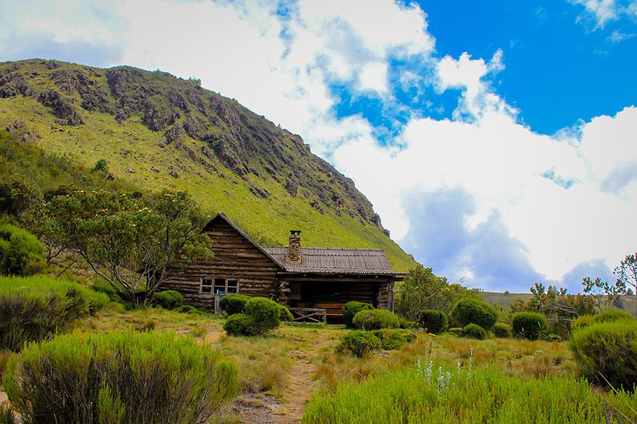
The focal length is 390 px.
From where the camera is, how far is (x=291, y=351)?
12.5 metres

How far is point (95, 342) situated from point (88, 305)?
703 cm

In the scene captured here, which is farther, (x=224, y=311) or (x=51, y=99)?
(x=51, y=99)

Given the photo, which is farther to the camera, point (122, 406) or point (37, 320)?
point (37, 320)

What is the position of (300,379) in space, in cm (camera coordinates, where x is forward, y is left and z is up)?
(919, 42, -397)

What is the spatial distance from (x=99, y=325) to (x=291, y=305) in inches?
598

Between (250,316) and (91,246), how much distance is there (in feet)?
33.2

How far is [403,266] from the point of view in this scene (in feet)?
251

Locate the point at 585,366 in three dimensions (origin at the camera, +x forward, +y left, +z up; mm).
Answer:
(8461, -5821, -3371)

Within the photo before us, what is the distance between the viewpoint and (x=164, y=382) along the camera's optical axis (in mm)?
4328

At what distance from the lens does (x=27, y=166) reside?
33375 mm

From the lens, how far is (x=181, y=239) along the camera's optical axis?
66.3ft

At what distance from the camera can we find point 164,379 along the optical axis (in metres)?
4.32

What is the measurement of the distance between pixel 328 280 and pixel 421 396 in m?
21.7

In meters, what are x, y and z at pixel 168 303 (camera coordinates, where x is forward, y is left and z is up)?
(22.38, 8.61, -5.25)

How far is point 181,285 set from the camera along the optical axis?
2477cm

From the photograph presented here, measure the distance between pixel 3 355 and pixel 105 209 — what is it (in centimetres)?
1379

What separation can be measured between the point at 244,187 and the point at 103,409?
254ft

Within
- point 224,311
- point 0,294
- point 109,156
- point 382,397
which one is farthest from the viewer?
point 109,156

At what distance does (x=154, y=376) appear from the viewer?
4.26m

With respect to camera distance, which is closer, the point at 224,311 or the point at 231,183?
the point at 224,311

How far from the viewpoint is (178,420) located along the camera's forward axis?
14.4 ft

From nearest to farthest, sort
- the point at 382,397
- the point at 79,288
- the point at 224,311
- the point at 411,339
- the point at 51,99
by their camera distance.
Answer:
the point at 382,397 → the point at 79,288 → the point at 411,339 → the point at 224,311 → the point at 51,99
